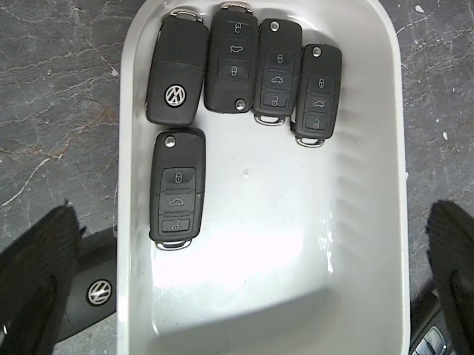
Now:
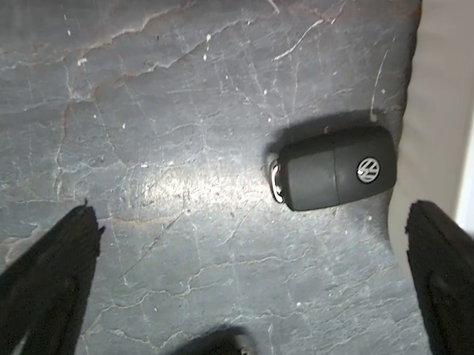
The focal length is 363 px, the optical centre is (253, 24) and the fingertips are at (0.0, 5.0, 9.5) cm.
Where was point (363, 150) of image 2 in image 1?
[94, 274]
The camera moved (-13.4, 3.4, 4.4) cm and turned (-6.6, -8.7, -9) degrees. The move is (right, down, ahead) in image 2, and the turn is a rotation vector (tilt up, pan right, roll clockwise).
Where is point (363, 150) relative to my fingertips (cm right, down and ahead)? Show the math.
Match in image 1: (94, 274)
Lens distortion: small
Without the rotation = (94, 274) rotated by (6.6, 8.7, 9) degrees = (134, 185)
Parallax in x = 134 - 363 = -229 px
Pixels from centre = 134 - 253 = -119 px
Depth = (focal length * move right - pixels from centre * move ahead) / parallax = (363 * (-13.4) - (-119) * 4.4) / (-229) = (-4864.2 - (-523.6)) / (-229) = -4340.6 / (-229) = 19.0 cm
Right of the camera ~ 5.8 cm
Down from the camera ~ 6.2 cm
From the fingertips = (right, down, depth) - fingertips = (5.8, 6.2, 19.0) - (0.0, 5.0, 9.5) = (5.8, 1.2, 9.5) cm
Between the fingers? no
